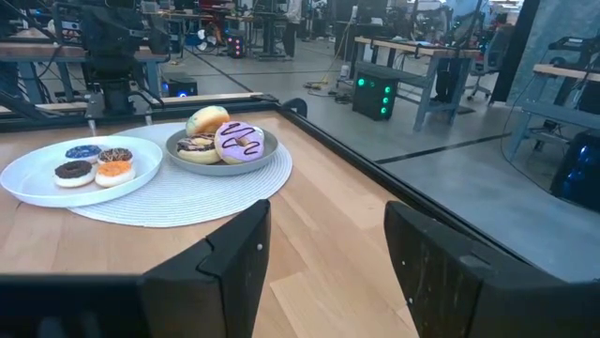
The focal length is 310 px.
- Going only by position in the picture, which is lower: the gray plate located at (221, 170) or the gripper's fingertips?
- the gripper's fingertips
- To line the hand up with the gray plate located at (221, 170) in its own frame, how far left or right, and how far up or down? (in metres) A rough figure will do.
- 0.13m to the left, 0.12m down
